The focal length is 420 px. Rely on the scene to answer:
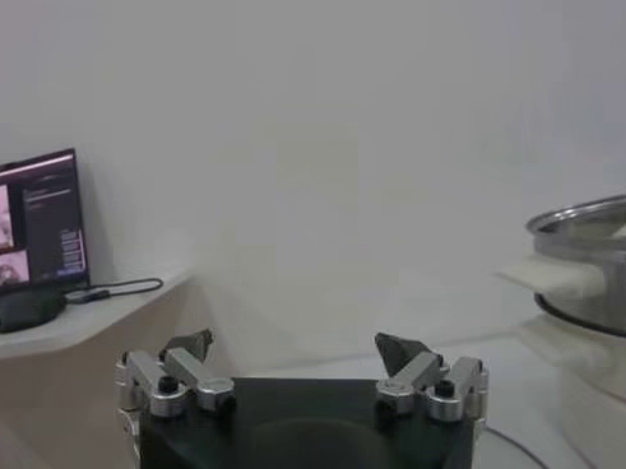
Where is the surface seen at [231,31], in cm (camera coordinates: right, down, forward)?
(-13.9, -34.4, 70.0)

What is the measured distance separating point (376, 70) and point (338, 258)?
12.21 inches

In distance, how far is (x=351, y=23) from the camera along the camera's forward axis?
677 mm

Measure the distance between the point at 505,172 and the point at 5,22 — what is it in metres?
0.94

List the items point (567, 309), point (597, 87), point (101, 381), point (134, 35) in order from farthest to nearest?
point (101, 381) > point (134, 35) > point (597, 87) > point (567, 309)

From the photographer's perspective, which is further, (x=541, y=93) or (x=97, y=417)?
(x=97, y=417)

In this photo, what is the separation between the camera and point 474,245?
2.270 ft

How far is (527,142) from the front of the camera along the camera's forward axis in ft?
2.19

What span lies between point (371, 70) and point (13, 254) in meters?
0.72

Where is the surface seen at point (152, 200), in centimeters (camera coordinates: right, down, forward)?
(-29.5, -6.2, 74.9)

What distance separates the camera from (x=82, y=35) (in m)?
0.73

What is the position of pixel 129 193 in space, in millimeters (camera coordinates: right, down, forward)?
(-341, -77, 753)

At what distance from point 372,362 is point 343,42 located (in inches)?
20.45

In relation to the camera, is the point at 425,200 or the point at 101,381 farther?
the point at 101,381

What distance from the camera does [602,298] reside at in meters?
0.34

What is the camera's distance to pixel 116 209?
0.76m

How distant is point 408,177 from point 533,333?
35.1cm

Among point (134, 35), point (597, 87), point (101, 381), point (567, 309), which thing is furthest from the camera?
point (101, 381)

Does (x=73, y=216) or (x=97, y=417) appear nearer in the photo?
(x=73, y=216)

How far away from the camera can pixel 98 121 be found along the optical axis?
74.6cm

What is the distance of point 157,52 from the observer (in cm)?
71.9

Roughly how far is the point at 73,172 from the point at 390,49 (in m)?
0.59

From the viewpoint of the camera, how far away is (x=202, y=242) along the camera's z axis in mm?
745
